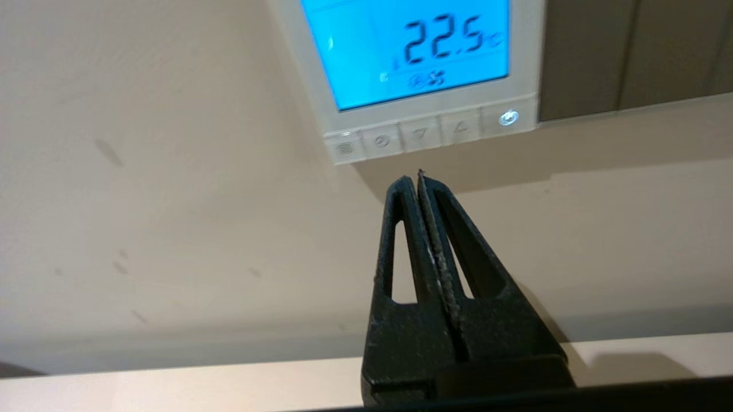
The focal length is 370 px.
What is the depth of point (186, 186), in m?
0.196
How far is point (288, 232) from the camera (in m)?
0.218
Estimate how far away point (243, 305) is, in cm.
28.0
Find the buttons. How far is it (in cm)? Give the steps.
Position in the image: (421, 133)
Edge pixels: (402, 138), (440, 130)
Size in the image = sqrt((440 - 402)**2 + (138 - 130)**2) = 39 px
True size ~ 1.5 cm
Depth = focal length * true size / size in the image = 370 * 1.5 / 39 = 14.2 cm
